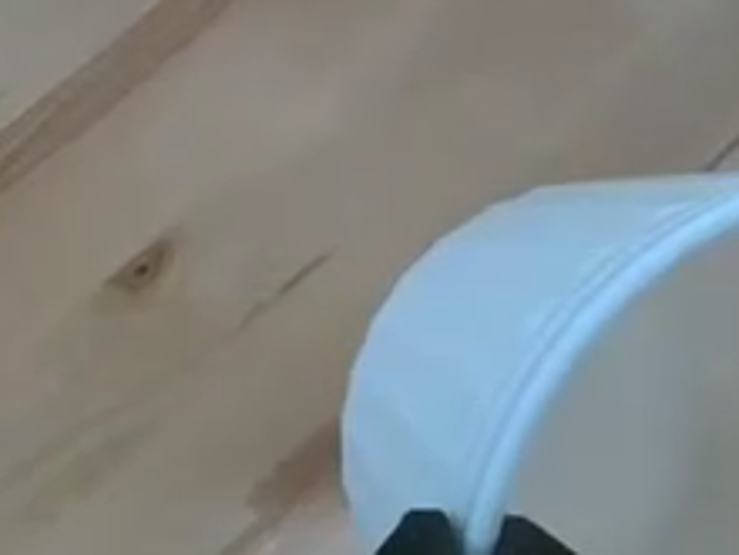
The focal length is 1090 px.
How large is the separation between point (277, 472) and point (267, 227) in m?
0.07

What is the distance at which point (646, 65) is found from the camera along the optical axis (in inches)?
12.53

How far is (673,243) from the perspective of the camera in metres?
0.10

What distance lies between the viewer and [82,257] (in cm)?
27.8

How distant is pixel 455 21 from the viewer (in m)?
0.30

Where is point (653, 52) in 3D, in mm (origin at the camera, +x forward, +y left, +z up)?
(319, -81, 64)

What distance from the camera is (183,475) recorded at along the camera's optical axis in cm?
28.0

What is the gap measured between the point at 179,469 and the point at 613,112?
157mm

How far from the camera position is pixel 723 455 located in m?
0.17

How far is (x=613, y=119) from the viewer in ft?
1.03

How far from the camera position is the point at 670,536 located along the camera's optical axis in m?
0.18

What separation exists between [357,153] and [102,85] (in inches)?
2.69

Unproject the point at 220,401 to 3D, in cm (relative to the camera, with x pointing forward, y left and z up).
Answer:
(28.4, 3.9, -3.3)

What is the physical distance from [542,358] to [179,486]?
0.645 feet

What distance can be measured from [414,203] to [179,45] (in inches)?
2.92

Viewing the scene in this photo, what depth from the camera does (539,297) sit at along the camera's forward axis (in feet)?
0.37

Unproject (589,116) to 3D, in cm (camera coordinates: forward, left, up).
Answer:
(31.3, -6.2, 4.5)

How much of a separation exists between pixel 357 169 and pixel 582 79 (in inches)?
2.79
